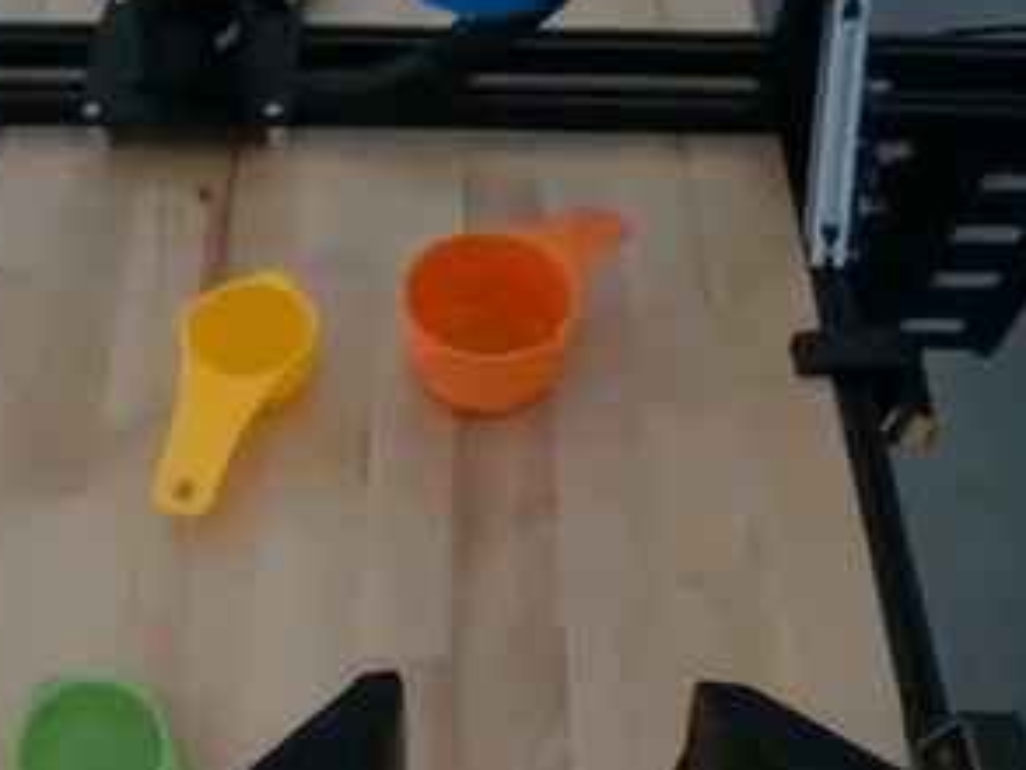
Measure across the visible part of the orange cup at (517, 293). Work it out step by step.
Physical span ≈ 8.8 cm
Opposite edges: (504, 229), (539, 393)
Apparent span = sqrt((539 - 504)^2 + (393 - 229)^2) = 168 px
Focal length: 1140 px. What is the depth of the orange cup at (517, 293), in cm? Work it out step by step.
Distance from the camera = focal length * physical span / apparent span = 1140 * 8.8 / 168 = 59.7 cm
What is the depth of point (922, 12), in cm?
226.3
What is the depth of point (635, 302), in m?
0.633
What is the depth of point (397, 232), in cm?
65.7
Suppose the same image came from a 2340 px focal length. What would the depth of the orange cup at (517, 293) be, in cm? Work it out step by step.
Distance from the camera = focal length * physical span / apparent span = 2340 * 8.8 / 168 = 122.6 cm
